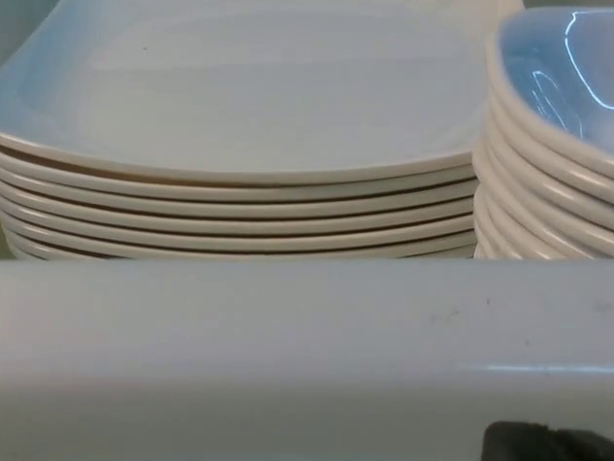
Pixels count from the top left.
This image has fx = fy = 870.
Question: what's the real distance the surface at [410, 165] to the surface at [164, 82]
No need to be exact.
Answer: 0.15 m

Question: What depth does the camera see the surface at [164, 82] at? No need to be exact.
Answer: 0.41 m

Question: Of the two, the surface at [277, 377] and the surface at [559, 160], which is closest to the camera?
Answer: The surface at [277, 377]

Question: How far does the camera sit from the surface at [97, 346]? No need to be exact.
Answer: 0.14 m

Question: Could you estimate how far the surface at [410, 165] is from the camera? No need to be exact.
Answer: 0.31 m

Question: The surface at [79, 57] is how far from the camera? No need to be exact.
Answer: 0.43 m

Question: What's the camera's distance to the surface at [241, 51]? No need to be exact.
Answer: 0.44 m

